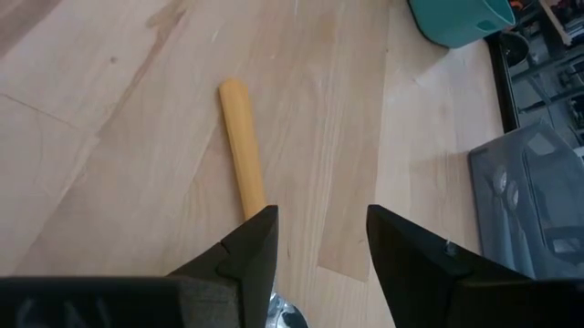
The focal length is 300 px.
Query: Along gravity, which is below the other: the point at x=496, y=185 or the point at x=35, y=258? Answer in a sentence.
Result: The point at x=35, y=258 is lower.
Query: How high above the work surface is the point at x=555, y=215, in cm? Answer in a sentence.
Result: Its height is 4.0cm.
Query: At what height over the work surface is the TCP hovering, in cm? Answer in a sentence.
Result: The tips are 7.1cm up.
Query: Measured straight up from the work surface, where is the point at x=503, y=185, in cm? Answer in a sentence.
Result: It's 3.2cm up.
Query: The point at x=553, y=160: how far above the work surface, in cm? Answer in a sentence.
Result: Its height is 6.0cm.
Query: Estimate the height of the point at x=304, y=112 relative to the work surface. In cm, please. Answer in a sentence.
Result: It's 0.0cm up.
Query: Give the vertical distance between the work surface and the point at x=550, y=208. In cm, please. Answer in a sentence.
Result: It's 3.8cm up.
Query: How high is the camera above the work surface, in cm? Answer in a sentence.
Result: It's 15.3cm up.
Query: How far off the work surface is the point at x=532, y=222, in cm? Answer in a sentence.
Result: Its height is 5.3cm.
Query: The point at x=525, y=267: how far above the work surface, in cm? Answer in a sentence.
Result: It's 3.9cm up.
